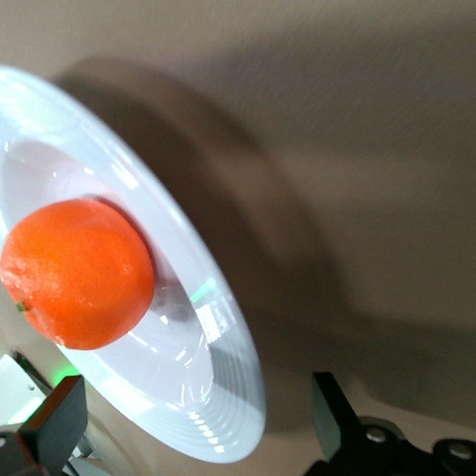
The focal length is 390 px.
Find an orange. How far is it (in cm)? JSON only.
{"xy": [76, 270], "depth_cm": 15.1}
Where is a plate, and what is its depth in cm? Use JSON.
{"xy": [30, 149], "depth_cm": 17.0}
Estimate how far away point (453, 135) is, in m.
0.091
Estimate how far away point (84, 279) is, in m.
0.152
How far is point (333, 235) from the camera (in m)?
0.127
